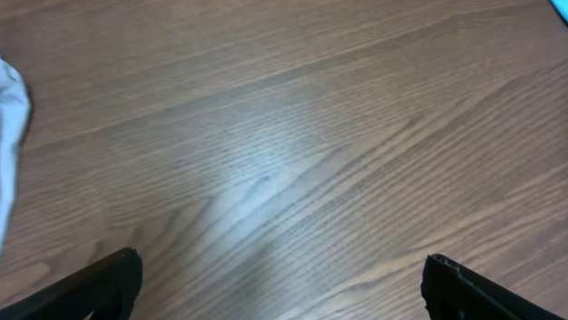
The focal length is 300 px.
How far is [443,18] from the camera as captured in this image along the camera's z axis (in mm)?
364

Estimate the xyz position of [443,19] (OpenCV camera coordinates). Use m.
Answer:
(0.198, -0.174, 0.364)

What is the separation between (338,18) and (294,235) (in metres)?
0.241

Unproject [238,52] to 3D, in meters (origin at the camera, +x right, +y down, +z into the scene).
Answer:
(-0.046, -0.108, 0.296)

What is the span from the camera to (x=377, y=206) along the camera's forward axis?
0.971ft

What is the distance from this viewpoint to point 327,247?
0.907ft

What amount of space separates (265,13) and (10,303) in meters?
0.332

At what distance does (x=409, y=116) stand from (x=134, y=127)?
279 millimetres

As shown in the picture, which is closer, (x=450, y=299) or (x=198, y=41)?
(x=450, y=299)

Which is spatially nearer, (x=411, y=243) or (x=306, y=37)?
(x=411, y=243)

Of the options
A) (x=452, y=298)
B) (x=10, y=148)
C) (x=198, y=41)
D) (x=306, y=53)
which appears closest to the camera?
(x=452, y=298)

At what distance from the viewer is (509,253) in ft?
1.044

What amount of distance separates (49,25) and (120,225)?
191 mm

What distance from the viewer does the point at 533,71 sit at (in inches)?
14.98

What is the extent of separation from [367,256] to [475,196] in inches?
5.75

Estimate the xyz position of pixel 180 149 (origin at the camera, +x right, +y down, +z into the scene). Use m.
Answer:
(-0.092, -0.009, 0.265)

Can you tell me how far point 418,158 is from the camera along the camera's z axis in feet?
1.041

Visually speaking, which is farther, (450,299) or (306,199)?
(306,199)

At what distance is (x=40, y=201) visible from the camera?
0.767ft

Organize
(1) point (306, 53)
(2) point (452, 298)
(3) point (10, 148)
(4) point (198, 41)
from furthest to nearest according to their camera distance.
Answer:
(1) point (306, 53)
(4) point (198, 41)
(3) point (10, 148)
(2) point (452, 298)

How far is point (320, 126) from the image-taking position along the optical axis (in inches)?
11.79

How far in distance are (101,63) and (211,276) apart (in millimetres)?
214

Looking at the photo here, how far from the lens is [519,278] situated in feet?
1.034
